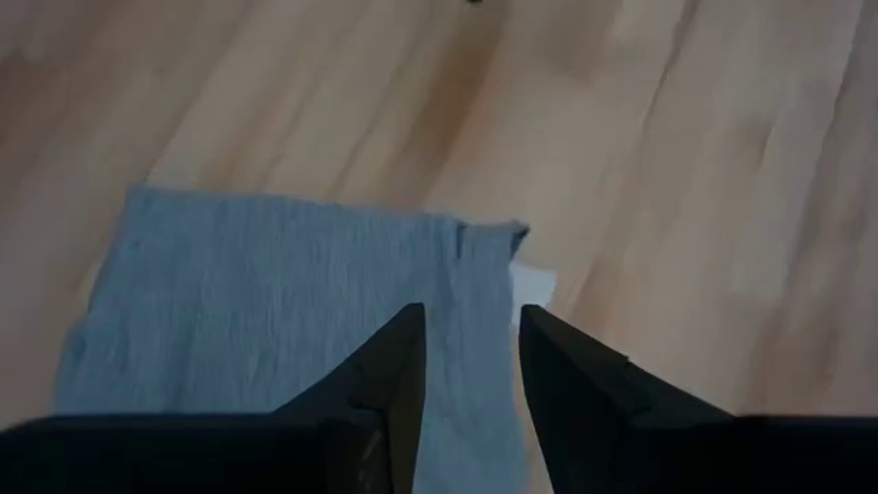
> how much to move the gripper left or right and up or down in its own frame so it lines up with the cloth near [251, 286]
3.9 in left / 1.2 in down
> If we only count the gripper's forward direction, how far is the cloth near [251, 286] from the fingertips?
Roughly 3.7 in
